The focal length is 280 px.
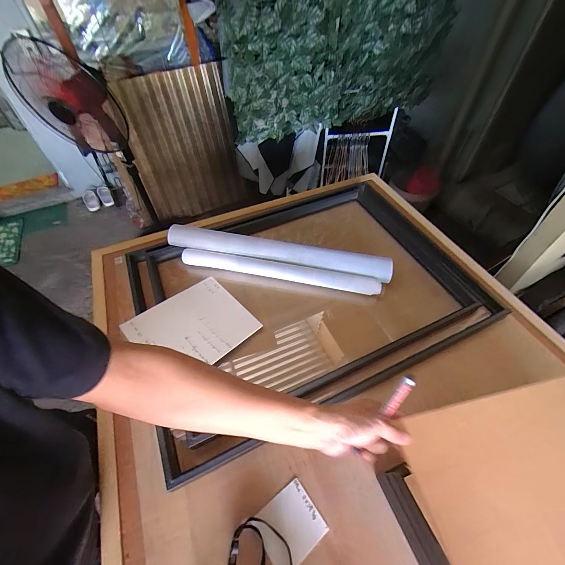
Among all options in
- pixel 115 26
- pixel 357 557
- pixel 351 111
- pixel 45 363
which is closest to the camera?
pixel 45 363

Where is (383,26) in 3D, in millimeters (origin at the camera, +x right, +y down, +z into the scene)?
(398, -1009, 1122)

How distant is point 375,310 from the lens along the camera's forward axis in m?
2.367

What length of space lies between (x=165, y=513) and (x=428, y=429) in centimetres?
43.7

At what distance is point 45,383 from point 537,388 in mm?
645

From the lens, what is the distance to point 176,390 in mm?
327

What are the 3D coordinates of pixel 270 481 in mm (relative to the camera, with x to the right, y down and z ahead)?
(-21, 344, 493)

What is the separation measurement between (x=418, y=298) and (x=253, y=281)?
5.618 ft

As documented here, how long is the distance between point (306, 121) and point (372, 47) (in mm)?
380

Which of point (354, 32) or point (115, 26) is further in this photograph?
point (115, 26)

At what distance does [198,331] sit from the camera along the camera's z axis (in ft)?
2.074

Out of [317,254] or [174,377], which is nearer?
[174,377]

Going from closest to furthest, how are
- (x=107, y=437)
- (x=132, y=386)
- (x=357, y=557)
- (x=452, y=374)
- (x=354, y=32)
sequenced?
1. (x=132, y=386)
2. (x=357, y=557)
3. (x=107, y=437)
4. (x=452, y=374)
5. (x=354, y=32)

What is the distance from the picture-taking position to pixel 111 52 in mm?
1613

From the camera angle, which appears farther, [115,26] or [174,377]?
[115,26]

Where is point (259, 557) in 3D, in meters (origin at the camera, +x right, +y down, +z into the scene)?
(-0.034, 0.413, 0.427)

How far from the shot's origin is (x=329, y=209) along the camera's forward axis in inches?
36.05

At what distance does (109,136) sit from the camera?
1370 millimetres

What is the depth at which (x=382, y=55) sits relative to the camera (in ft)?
3.977

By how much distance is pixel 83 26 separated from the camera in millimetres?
1529

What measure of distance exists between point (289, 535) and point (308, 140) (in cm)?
145.8

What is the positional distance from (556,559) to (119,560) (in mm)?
578

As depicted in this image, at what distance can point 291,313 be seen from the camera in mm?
2540
